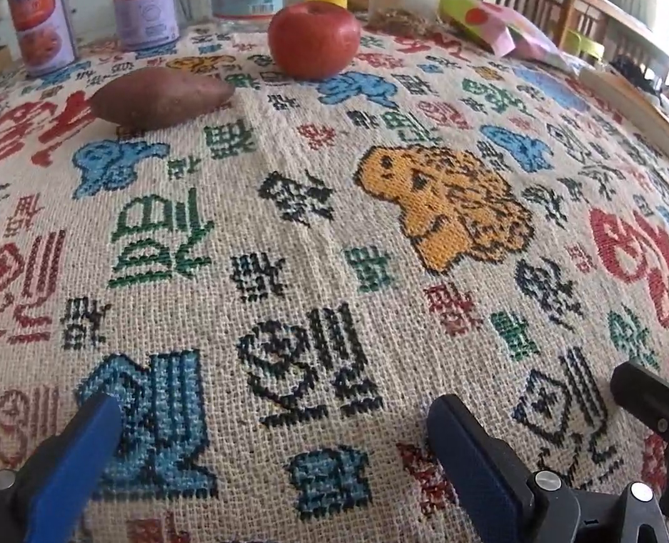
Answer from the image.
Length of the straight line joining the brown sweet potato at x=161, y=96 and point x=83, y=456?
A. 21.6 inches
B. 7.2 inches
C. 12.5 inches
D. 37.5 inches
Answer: B
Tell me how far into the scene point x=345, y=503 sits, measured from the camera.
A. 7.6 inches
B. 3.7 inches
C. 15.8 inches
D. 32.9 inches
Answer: B
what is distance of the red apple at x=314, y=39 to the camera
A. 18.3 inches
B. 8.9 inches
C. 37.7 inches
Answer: B
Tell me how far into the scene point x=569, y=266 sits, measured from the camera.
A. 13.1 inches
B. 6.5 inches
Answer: B
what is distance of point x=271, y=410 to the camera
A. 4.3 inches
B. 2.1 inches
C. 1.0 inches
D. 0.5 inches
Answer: A
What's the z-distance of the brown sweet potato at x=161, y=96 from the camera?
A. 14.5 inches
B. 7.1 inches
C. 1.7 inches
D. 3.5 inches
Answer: B
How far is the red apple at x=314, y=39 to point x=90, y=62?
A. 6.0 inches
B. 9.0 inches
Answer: B
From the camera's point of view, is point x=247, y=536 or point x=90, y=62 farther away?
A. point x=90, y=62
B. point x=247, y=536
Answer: A
